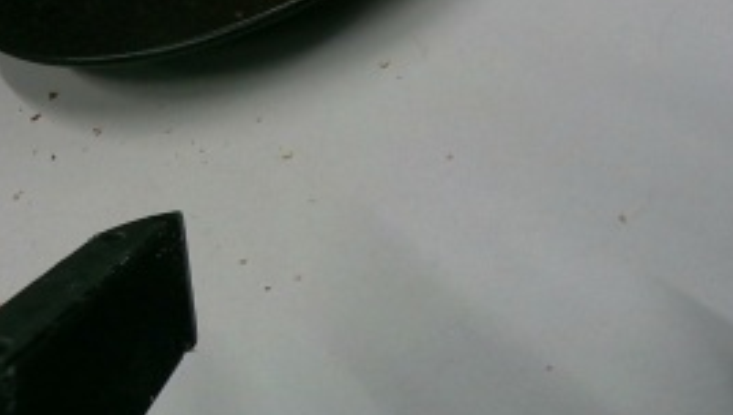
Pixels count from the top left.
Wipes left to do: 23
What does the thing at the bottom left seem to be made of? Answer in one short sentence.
It looks like hard, dark plastic.
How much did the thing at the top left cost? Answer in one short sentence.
I can't tell its price from the photo.
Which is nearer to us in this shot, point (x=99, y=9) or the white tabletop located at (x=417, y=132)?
white tabletop located at (x=417, y=132)
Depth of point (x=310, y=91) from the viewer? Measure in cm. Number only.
17.6
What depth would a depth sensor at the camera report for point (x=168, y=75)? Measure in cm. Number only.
20.0
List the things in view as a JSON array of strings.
["dark gripper finger", "dark object with a curved rim", "small brown crumbs or specks", "white surface"]
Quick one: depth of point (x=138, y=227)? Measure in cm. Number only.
8.7
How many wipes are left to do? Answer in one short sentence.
There are 23 wipes left to do.
